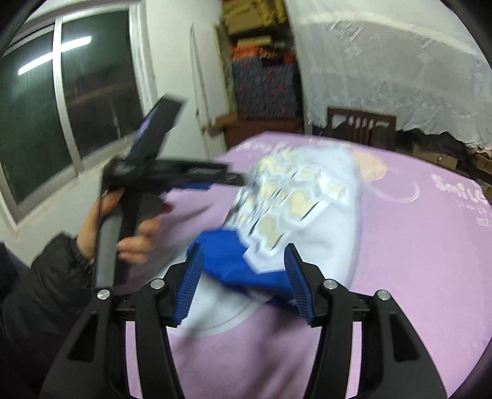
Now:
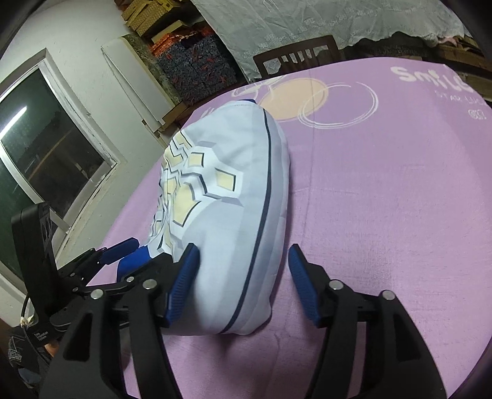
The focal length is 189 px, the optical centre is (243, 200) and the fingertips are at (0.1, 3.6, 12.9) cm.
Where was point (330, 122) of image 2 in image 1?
[384, 193]
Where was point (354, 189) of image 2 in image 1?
[388, 247]
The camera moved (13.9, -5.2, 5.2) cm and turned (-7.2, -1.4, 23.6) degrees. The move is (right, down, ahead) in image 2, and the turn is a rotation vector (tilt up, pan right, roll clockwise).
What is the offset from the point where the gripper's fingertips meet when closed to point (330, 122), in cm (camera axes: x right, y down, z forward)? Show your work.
In image 1: (384, 193)
Lens distortion: too large to triangulate
Depth ≈ 24.6 cm
Right of the camera ≈ 13.1 cm
Down from the camera ≈ -11.9 cm
Offset = (right, down, depth) − fingertips = (13.1, -11.9, 24.6) − (0.1, 3.6, 12.9) = (13.0, -15.5, 11.7) cm
Between the fingers? no
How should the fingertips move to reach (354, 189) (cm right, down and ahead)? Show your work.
In image 1: (388, 247)
Lens distortion: too large to triangulate
Depth ≈ 15.7 cm
Right of the camera ≈ 10.5 cm
Down from the camera ≈ -1.1 cm
Offset = (right, down, depth) − fingertips = (10.5, -1.1, 15.7) − (0.1, 3.6, 12.9) = (10.4, -4.7, 2.8) cm
Between the fingers? no
